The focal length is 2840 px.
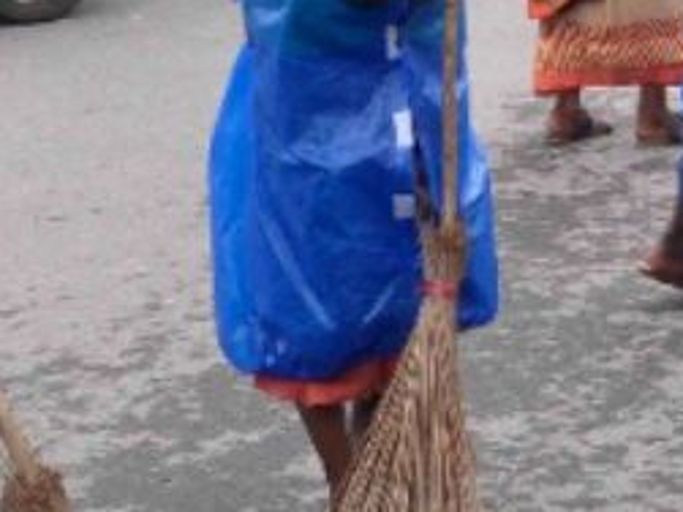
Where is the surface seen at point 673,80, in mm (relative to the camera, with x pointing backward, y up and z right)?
(-7663, 475, 898)

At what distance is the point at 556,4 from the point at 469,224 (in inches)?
123

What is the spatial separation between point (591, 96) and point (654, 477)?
3414mm

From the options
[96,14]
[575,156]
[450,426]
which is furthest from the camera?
[96,14]

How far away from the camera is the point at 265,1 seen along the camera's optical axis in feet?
14.7

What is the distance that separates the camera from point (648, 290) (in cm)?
641

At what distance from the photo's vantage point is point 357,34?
14.6ft

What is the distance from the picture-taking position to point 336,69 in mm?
4477

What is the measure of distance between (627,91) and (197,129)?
4.36 feet

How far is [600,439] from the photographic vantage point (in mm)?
5411

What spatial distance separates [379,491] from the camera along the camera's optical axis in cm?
442

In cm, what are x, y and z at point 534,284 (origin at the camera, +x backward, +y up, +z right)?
(-649, -7, 44)

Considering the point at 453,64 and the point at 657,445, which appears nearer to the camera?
the point at 453,64

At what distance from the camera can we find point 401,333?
4.60 meters

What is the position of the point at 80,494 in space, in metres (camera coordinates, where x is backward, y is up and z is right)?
(-5.27, -0.44, -0.48)

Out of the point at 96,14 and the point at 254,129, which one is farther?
the point at 96,14

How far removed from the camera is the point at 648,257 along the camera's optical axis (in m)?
6.35

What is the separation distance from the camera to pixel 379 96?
177 inches

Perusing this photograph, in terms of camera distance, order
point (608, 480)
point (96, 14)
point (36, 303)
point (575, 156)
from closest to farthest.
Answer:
1. point (608, 480)
2. point (36, 303)
3. point (575, 156)
4. point (96, 14)

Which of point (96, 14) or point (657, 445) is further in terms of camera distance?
point (96, 14)

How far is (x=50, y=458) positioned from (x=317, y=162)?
1.25 metres

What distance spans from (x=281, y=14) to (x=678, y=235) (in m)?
1.90

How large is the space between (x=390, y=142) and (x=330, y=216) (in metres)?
0.15
